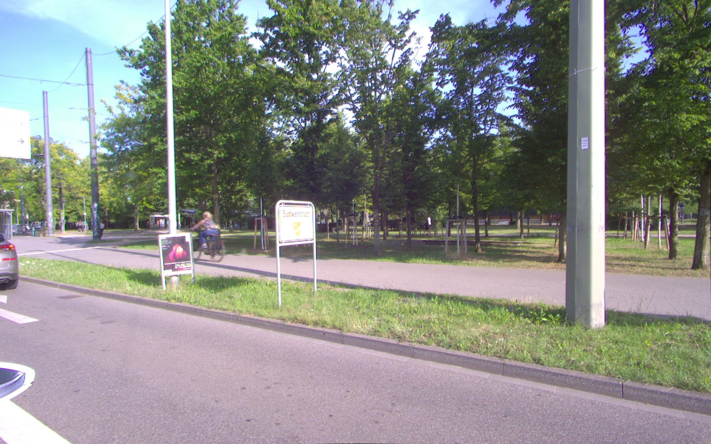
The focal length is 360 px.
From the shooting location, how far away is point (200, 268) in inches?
428

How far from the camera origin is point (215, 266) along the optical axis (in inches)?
436

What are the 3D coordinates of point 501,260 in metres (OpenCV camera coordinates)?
(4.49, 0.94, 11.19)

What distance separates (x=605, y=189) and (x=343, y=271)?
623 cm

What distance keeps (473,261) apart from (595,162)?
21.6ft

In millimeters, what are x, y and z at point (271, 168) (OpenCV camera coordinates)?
(-3771, -2585, 16334)

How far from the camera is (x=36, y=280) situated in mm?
10354

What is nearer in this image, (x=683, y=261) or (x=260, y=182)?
(x=683, y=261)

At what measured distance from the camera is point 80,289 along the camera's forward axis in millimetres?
8901

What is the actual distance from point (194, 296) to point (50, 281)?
5799mm

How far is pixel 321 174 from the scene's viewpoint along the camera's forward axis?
47.5 ft

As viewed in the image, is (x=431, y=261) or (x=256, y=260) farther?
(x=256, y=260)

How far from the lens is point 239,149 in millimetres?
18270

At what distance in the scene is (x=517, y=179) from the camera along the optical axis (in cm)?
1049

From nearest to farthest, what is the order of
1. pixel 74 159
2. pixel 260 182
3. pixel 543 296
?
1. pixel 543 296
2. pixel 260 182
3. pixel 74 159

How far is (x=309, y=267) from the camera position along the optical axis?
34.2 ft

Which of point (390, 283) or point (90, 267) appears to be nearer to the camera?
point (390, 283)

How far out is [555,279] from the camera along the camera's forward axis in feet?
25.2

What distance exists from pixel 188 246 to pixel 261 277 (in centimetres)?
183

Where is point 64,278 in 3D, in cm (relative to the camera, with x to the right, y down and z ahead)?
(-793, 131, 991)

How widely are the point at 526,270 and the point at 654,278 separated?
2481 millimetres

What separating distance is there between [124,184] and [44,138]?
2837 centimetres

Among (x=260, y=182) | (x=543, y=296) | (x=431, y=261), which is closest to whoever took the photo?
(x=543, y=296)
